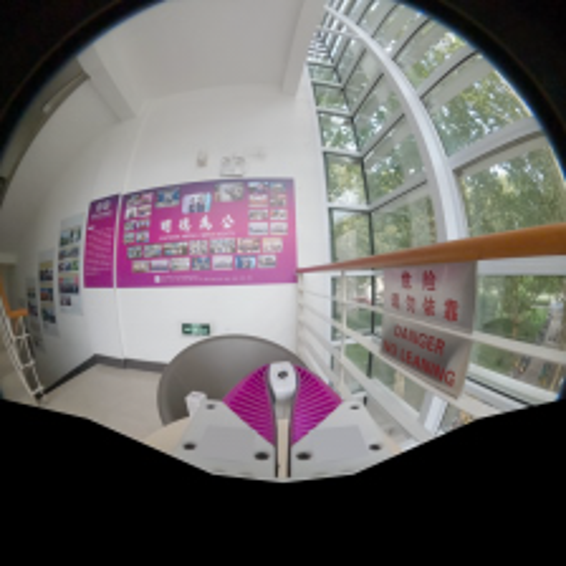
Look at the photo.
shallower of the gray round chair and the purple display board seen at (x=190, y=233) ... The gray round chair
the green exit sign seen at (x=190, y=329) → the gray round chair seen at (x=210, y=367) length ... 1380mm
